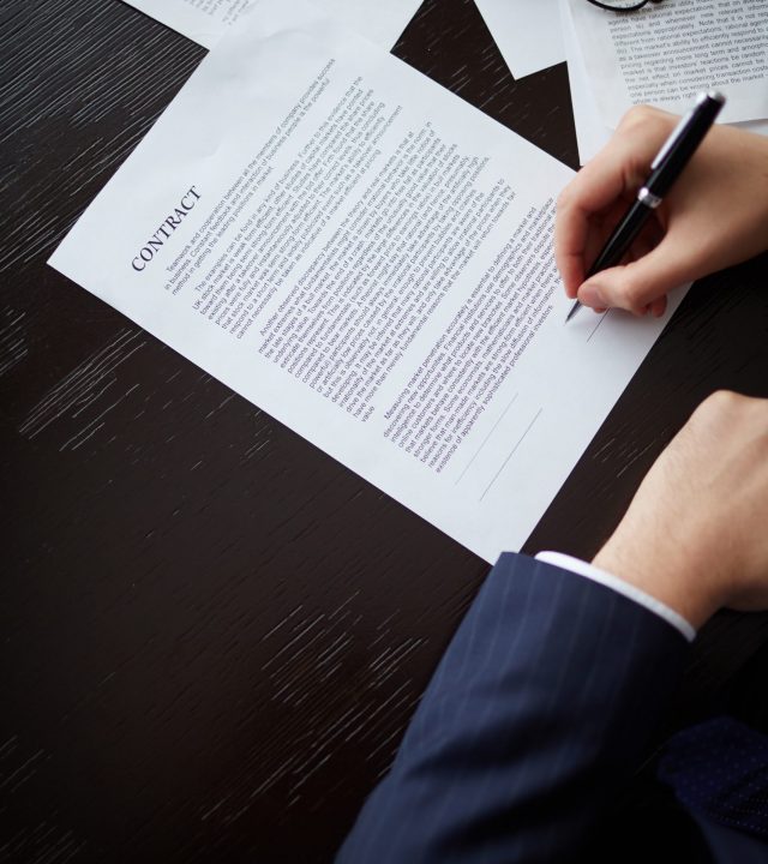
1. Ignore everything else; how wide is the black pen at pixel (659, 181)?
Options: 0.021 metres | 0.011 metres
0.011 metres
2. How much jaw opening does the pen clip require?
0.005 metres
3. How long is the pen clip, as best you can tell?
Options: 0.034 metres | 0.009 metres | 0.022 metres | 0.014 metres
0.034 metres
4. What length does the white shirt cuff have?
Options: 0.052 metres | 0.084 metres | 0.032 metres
0.084 metres
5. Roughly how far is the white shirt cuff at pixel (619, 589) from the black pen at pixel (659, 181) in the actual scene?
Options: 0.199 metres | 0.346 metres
0.199 metres
